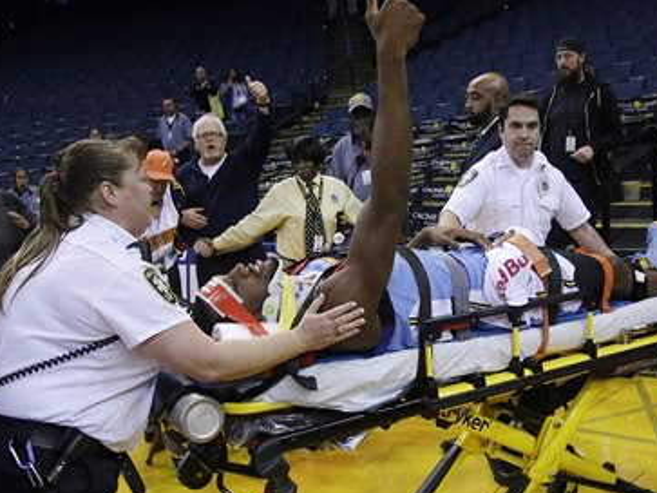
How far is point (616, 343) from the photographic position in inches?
114

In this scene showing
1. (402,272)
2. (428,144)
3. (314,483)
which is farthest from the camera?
(428,144)

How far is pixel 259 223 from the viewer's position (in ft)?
14.0

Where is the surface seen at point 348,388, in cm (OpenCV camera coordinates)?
(6, 40, 228)

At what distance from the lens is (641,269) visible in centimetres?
315

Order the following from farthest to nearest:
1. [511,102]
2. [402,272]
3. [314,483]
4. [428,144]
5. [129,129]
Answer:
[129,129]
[428,144]
[314,483]
[511,102]
[402,272]

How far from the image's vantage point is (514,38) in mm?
13316

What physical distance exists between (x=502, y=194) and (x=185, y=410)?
185cm

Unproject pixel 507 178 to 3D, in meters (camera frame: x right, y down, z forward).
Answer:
(0.76, -0.29, 3.43)

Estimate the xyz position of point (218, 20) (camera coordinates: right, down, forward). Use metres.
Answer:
(-2.60, -5.34, 19.77)

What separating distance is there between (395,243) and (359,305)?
0.20m

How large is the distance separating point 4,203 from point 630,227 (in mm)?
4607

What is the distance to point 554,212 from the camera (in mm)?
3495

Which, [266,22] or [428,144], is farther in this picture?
[266,22]

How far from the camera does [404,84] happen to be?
206 centimetres

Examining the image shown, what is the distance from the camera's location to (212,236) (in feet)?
14.9

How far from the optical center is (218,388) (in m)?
2.23

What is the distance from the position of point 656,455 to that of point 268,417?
8.69 ft

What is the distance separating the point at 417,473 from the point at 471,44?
440 inches

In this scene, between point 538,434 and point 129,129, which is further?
point 129,129

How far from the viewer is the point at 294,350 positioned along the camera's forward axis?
79.8 inches

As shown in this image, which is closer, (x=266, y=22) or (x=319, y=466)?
(x=319, y=466)

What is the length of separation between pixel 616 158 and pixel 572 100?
127 centimetres
